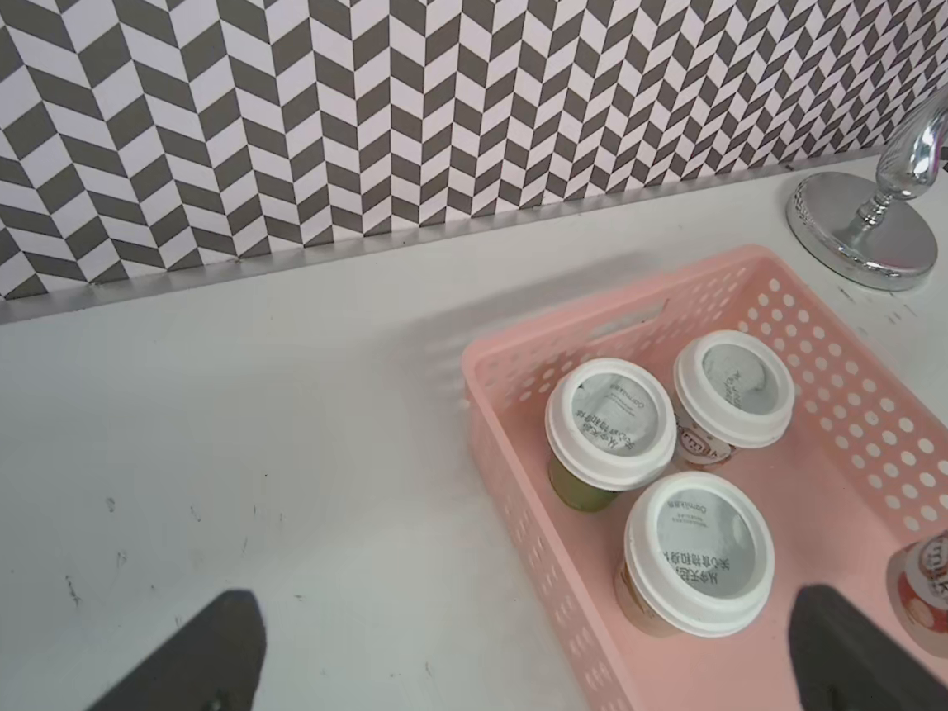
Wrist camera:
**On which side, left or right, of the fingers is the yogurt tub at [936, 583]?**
Right.

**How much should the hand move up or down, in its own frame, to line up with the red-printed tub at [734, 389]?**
12.1 centimetres down.

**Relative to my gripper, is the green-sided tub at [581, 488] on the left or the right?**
Right.

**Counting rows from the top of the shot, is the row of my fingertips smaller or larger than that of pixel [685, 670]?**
Smaller.

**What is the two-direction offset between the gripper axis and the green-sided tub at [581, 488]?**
5.2 centimetres right, then 16.2 centimetres down.

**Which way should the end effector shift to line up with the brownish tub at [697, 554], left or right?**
Right.

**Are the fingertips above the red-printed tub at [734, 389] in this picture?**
No.

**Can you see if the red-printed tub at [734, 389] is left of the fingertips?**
No.

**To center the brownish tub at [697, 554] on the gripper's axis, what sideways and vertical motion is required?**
9.9 centimetres right, then 14.6 centimetres down.

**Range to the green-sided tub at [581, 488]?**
About 32.9 centimetres.

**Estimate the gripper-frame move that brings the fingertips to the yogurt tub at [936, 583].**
20.4 centimetres right, then 14.4 centimetres down, then 10.8 centimetres forward.

